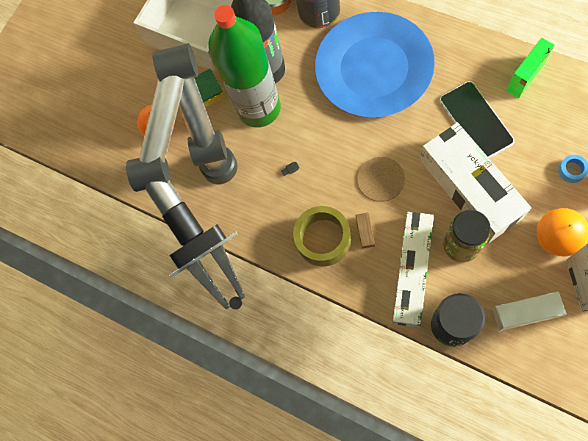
Query: What is the distance between the camera and the can located at (457, 320) (millimetres)?
Result: 978
Query: In this picture, how far from the camera is the point at (578, 228) (millimetres)?
Result: 1033
Query: Range to the box located at (530, 67) (millimetres)?
Result: 1131
Query: does the block located at (528, 311) sit further than 1800 mm away from the lens
Result: no
Query: Give me the depth of the point at (165, 2). Use millimetres.
Result: 1305
